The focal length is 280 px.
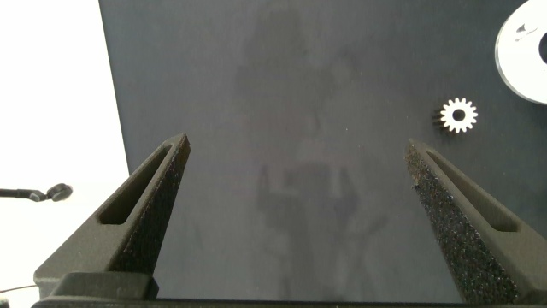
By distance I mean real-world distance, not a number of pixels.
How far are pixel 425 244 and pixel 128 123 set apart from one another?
45.4 centimetres

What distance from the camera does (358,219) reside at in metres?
0.377

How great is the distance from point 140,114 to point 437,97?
41.9 cm

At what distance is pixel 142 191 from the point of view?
9.3 cm

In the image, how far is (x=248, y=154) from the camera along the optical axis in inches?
15.57

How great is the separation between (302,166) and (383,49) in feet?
0.633

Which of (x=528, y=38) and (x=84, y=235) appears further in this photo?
(x=528, y=38)

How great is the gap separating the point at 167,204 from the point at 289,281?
0.336 meters

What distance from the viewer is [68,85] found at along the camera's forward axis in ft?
1.409

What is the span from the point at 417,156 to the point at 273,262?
12.65 inches

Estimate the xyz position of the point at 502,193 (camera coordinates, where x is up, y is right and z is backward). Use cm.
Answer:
(-5.2, 29.6, -35.4)

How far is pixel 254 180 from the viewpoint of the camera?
395 mm

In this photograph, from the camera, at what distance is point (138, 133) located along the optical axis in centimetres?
41.4

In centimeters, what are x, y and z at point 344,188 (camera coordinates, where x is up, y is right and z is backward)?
(-4.8, 9.8, -37.9)

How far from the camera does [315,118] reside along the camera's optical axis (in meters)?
0.384

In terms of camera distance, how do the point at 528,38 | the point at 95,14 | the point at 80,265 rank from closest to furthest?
the point at 80,265, the point at 528,38, the point at 95,14

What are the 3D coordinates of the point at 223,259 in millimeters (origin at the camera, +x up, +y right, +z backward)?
(-153, -72, -400)

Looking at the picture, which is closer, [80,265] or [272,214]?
[80,265]

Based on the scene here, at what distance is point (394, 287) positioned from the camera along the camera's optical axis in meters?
0.371

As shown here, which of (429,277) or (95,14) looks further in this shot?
(95,14)

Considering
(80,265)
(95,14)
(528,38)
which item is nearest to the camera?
(80,265)

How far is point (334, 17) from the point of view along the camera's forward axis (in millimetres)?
380

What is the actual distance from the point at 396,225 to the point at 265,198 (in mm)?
181
